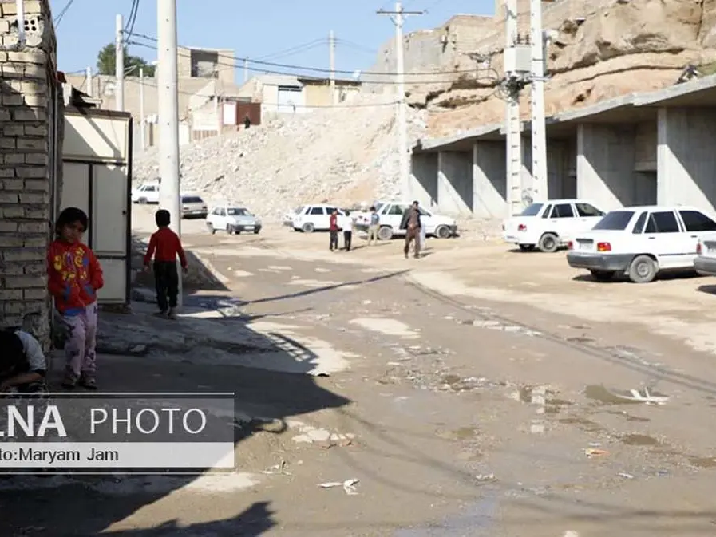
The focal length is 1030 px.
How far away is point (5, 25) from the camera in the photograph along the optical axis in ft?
26.7

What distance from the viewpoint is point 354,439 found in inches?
325

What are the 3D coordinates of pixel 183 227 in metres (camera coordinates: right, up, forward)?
(-9.68, 2.30, 57.24)

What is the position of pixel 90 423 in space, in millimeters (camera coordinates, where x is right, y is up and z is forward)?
(-1995, -1156, 7736)

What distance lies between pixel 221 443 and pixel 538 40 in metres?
29.5

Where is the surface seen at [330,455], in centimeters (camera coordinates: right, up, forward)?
(-20, -141, 777)

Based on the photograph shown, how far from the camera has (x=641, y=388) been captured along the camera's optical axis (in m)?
10.5

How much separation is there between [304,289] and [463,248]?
13.6 metres

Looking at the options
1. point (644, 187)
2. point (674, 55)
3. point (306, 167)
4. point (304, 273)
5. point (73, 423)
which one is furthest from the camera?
point (306, 167)

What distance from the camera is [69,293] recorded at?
8554mm

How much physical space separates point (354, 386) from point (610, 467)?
148 inches

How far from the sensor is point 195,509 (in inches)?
252

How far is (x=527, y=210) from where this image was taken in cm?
3283

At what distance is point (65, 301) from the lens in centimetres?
856

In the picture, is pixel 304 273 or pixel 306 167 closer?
pixel 304 273

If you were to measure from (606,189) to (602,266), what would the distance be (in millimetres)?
15786

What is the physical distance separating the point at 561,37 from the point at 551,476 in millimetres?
51042

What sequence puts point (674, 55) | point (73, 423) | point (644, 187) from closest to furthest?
point (73, 423) < point (644, 187) < point (674, 55)

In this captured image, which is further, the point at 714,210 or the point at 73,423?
the point at 714,210

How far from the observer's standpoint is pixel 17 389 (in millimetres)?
7434

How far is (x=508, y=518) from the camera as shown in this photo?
20.3 feet

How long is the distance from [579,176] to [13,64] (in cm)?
3121

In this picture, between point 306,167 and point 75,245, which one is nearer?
point 75,245
